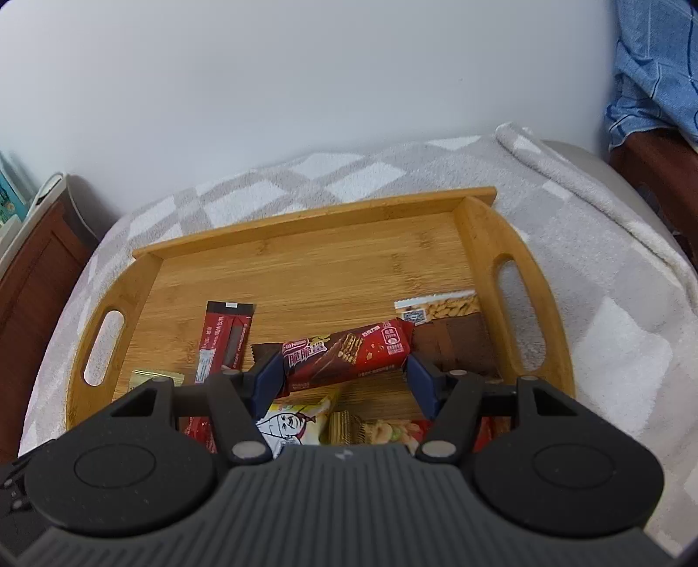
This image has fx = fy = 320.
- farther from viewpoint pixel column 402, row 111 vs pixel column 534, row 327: Pixel column 402, row 111.
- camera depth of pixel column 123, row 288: 27.1 centimeters.
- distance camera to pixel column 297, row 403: 16.8 centimeters.
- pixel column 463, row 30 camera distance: 30.9 centimeters.
